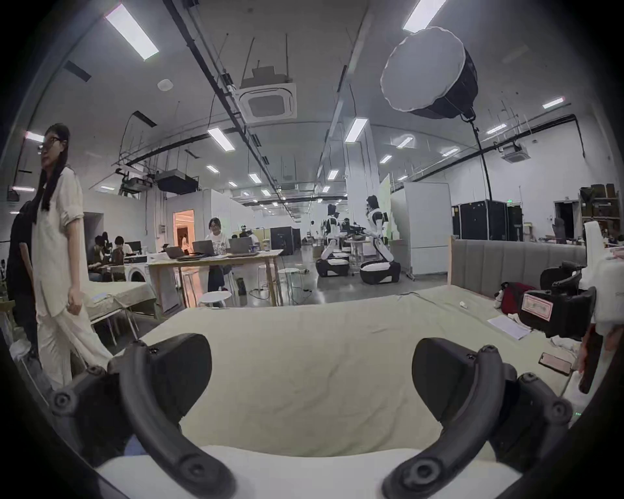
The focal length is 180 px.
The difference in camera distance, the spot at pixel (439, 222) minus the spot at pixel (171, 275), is 0.71m.
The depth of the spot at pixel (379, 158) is 6.70m.
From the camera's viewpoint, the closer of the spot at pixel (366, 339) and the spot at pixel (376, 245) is the spot at pixel (366, 339).
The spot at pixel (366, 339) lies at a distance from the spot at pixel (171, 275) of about 2.75m.
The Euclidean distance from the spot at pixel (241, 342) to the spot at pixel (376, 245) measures 2.84m.
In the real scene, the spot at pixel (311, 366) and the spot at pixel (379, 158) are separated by 7.93m, point to point.
